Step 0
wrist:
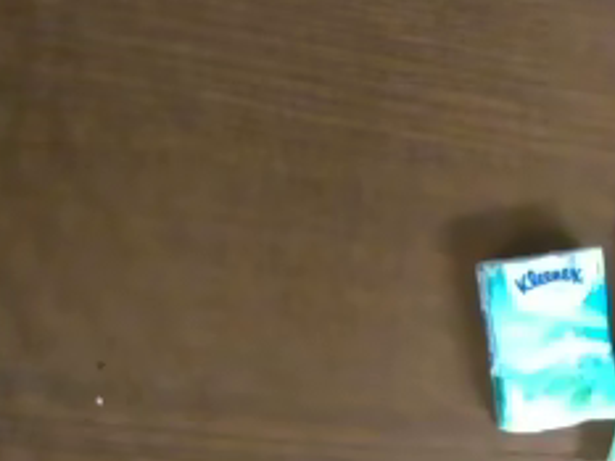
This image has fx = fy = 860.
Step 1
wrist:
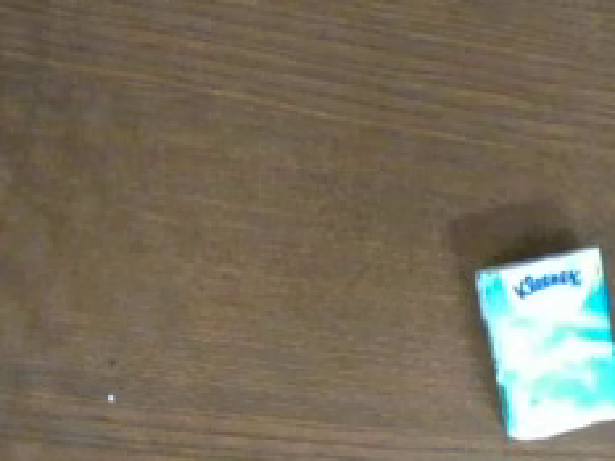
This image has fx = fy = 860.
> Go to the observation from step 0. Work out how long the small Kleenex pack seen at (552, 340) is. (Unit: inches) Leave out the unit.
2.9
